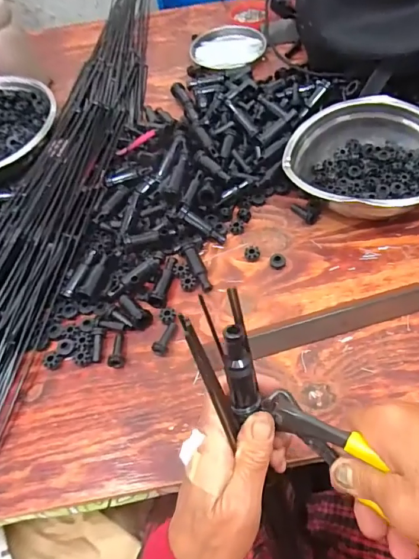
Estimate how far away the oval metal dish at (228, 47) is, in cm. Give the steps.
Endpoints: (189, 47), (266, 47)
Actual size ≈ 13.8 cm
Apparent size = 266 − 189 = 77 px
Focal length ≈ 420 px
Depth = focal length × actual size ÷ apparent size = 420 × 13.8 ÷ 77 = 75.3 cm
